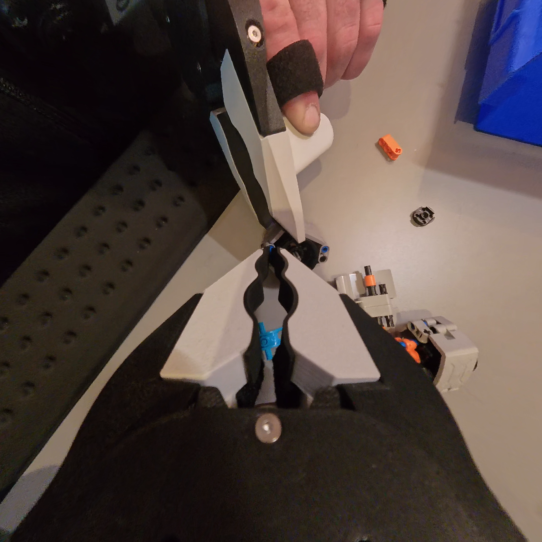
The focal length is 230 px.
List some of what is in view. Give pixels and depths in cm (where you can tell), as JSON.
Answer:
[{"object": "larger grey model", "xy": [425, 337], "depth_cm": 15.1}, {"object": "blue pin", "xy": [271, 249]}, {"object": "black perforated board", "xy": [88, 264], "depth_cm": 17.6}, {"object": "orange connector", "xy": [390, 146], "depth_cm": 19.9}]

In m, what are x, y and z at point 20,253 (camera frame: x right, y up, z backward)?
(-0.201, 0.014, -0.183)

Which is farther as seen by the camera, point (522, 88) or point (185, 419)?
point (522, 88)

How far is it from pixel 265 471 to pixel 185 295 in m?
0.165

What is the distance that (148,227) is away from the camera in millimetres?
180

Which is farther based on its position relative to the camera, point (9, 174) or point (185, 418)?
point (9, 174)

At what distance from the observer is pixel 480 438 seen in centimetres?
16.7

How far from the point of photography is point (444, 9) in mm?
230

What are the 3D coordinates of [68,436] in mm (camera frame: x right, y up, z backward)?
(-155, -127, -174)

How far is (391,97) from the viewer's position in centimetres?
21.6

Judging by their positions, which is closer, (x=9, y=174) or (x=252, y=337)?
(x=252, y=337)

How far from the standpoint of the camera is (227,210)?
0.663 feet

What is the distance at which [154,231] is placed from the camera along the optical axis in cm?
17.9

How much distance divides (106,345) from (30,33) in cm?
17.7

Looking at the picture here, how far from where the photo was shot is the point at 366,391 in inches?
2.38

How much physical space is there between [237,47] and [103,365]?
0.220 meters

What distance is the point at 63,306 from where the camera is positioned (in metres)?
0.170

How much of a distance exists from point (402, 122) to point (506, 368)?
8.79 inches
